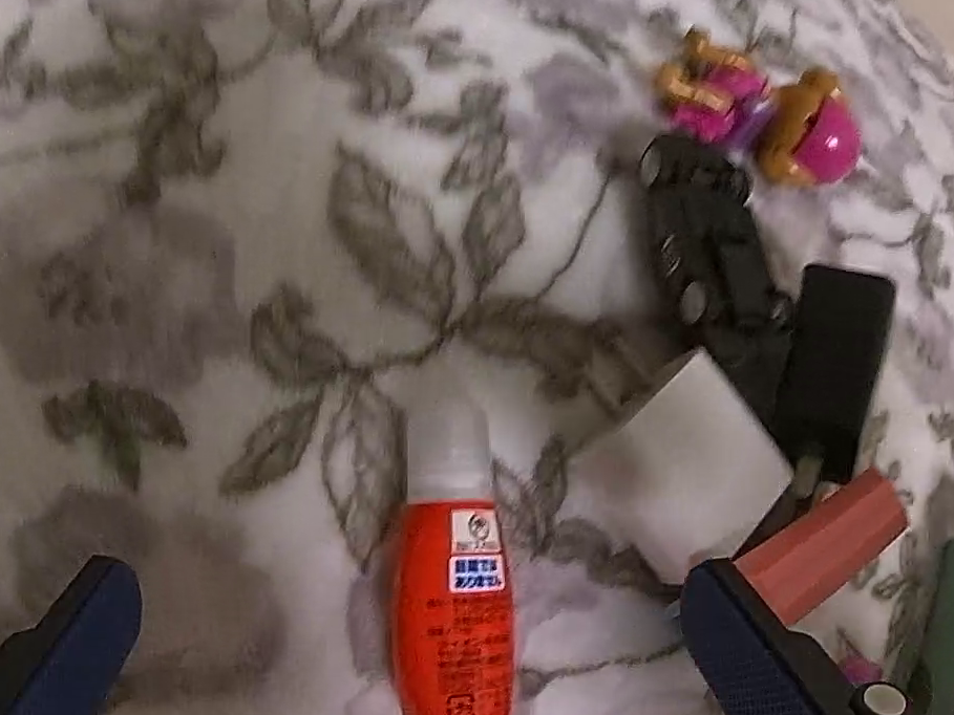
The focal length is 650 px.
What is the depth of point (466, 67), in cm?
18.7
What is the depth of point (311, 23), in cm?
18.2
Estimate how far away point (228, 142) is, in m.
0.17
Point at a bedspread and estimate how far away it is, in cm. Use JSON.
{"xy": [167, 87], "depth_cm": 16.7}
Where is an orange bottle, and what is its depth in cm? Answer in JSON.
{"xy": [452, 603], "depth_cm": 12.6}
